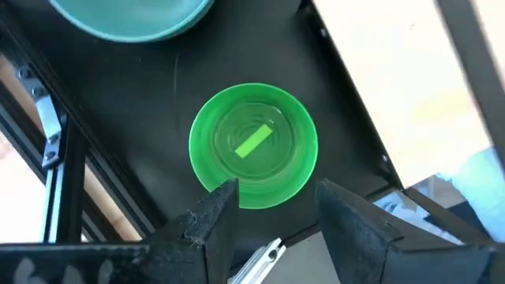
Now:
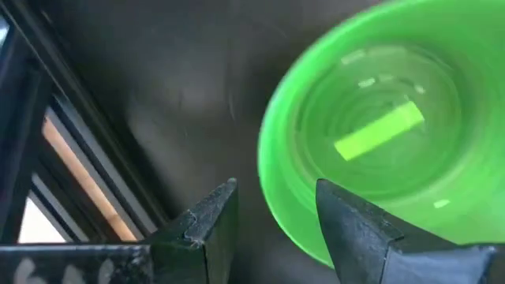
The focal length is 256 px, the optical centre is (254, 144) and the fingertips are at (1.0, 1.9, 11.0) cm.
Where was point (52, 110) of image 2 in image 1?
[87, 157]
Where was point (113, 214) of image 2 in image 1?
[119, 218]
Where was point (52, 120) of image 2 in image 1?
[88, 164]
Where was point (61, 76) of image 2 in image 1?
[91, 138]
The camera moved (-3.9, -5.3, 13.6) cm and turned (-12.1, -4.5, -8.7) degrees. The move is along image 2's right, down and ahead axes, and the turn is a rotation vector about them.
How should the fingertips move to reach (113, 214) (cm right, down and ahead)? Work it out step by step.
Same point in image 1: (119, 218)
Lens distortion: small
Without the rotation = (119, 218) rotated by (12.1, 4.5, 8.7) degrees = (142, 142)
Disparity in y = 142 - 214 = -72 px
Pixels from centre = 142 - 144 = -2 px
Depth = (focal length * move down - pixels from centre * move ahead) / disparity = (256 * (-5.3) - (-2) * 13.6) / (-72) = (-1356.8 - (-27.2)) / (-72) = -1329.6 / (-72) = 18.5 cm
Right of the camera = (x - centre x) * depth / focal length = (113 - 254) * 18.5 / 256 = -10.2 cm
Down from the camera = (y - centre y) * depth / focal length = (214 - 144) * 18.5 / 256 = 5.1 cm
Offset = (right, down, depth) - fingertips = (-10.2, 5.1, 18.5) - (1.0, 1.9, 11.0) = (-11.2, 3.2, 7.5) cm
Would the fingertips close on that exact spot? no
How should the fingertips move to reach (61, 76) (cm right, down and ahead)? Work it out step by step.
Same point in image 1: (91, 138)
Lens distortion: small
Without the rotation = (91, 138) rotated by (12.1, 4.5, 8.7) degrees = (119, 61)
Disparity in x = 119 - 61 = 58 px
Pixels from centre = 119 - 254 = -135 px
Depth = (focal length * move right - pixels from centre * move ahead) / disparity = (256 * (-3.9) - (-135) * 13.6) / 58 = (-998.4 - (-1836)) / 58 = 837.6 / 58 = 14.4 cm
Right of the camera ≈ -11.0 cm
Down from the camera ≈ -3.9 cm
Offset = (right, down, depth) - fingertips = (-11.0, -3.9, 14.4) - (1.0, 1.9, 11.0) = (-12.0, -5.8, 3.4) cm
Would the fingertips close on that exact spot? no
